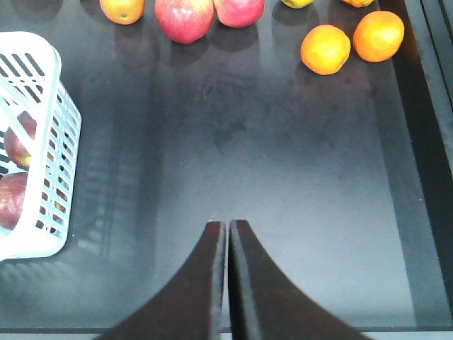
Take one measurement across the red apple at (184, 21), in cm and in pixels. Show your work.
Actual span ≈ 8.7 cm
Edge pixels: (158, 21), (212, 21)
Apparent span = 212 - 158 = 54 px
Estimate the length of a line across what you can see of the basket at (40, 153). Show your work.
Actual span ≈ 27.1 cm
Edge pixels: (40, 37), (40, 256)
Apparent span = 256 - 37 = 219 px
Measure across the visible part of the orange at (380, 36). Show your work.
Actual span ≈ 6.9 cm
Edge pixels: (356, 28), (400, 43)
Apparent span = √((400 - 356)² + (43 - 28)²) = 46 px
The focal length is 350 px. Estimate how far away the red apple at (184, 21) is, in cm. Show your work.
Depth = focal length · actual span / apparent span = 350 · 8.7 / 54 = 56.4 cm
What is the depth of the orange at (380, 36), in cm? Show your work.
Depth = focal length · actual span / apparent span = 350 · 6.9 / 46 = 52.5 cm
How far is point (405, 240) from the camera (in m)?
0.476
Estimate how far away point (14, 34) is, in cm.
42.7
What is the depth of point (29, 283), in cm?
45.9
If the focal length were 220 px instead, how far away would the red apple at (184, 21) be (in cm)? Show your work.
Depth = focal length · actual span / apparent span = 220 · 8.7 / 54 = 35.4 cm
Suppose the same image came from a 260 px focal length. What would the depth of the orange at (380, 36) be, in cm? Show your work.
Depth = focal length · actual span / apparent span = 260 · 6.9 / 46 = 39.0 cm
